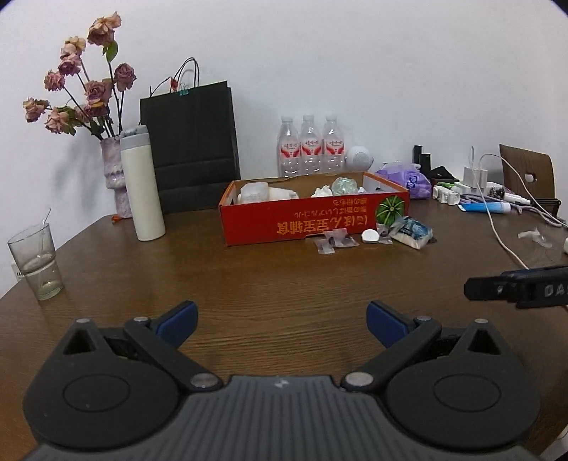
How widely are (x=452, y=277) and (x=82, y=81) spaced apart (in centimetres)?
108.5

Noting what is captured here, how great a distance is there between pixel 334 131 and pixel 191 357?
26.64 inches

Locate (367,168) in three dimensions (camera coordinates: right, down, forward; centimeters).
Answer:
(24.4, -20.1, 72.5)

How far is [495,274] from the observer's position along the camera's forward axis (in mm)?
284

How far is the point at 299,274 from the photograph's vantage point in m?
0.340

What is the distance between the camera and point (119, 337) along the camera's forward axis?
3.05 inches

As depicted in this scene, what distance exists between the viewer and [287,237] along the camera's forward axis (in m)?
0.436

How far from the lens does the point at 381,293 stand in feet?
0.936

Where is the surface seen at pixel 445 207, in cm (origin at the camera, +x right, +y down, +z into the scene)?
(39.5, -7.2, 55.7)

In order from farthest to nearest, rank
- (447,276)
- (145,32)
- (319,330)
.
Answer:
1. (145,32)
2. (447,276)
3. (319,330)

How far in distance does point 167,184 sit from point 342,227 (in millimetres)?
470

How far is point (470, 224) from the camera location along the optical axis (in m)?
0.456

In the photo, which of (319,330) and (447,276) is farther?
(447,276)

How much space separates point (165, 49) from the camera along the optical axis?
1.930 ft

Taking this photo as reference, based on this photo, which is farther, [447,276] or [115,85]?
[115,85]

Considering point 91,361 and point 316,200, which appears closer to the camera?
point 91,361

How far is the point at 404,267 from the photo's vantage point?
1.088ft

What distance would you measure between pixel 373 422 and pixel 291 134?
0.729 metres

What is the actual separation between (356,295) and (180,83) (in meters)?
0.735

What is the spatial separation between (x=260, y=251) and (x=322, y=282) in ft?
0.419

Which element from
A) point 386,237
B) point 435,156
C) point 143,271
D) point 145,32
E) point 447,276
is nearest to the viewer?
point 447,276

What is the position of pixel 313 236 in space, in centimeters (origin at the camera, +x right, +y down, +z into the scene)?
(5.1, -0.2, 44.4)

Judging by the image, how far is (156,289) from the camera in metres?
0.319
